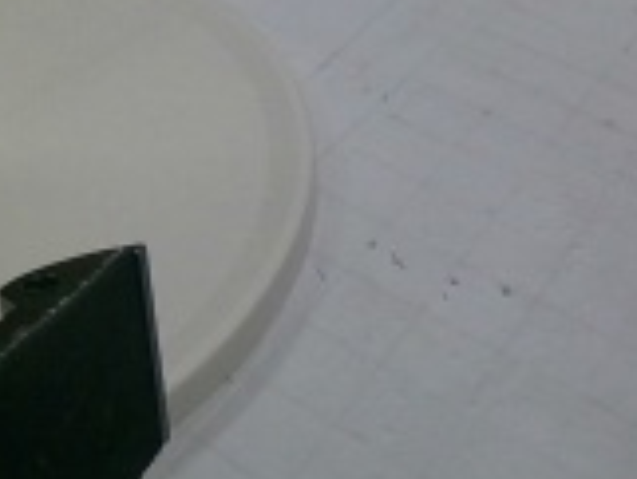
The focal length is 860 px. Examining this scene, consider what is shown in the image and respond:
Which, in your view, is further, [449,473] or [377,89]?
[377,89]

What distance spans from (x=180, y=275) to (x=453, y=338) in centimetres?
6.9

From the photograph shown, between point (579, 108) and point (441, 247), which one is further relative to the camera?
point (579, 108)

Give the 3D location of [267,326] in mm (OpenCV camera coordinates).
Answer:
(-12, 22, 219)

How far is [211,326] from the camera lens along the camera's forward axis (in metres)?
0.209

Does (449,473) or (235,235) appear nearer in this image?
(449,473)

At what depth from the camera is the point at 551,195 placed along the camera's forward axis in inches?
9.82

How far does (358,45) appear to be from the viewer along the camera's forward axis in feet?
0.979

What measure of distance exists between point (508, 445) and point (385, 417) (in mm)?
29

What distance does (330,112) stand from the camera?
275 mm

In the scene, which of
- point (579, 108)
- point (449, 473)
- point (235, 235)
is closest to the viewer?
point (449, 473)

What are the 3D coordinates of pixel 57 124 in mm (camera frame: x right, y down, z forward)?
(-70, -32, 256)

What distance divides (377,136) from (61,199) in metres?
0.091

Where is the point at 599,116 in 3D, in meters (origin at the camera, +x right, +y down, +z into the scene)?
(0.093, -0.041, 0.274)

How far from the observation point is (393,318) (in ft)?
0.727

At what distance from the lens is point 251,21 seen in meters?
0.306

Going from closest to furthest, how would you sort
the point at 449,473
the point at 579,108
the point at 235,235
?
the point at 449,473
the point at 235,235
the point at 579,108

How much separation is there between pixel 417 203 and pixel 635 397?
8.3cm

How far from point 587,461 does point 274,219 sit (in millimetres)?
100

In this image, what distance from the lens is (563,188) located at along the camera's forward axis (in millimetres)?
252

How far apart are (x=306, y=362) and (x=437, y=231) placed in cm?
5.6

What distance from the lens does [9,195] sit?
0.239m

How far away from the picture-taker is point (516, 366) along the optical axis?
211 millimetres
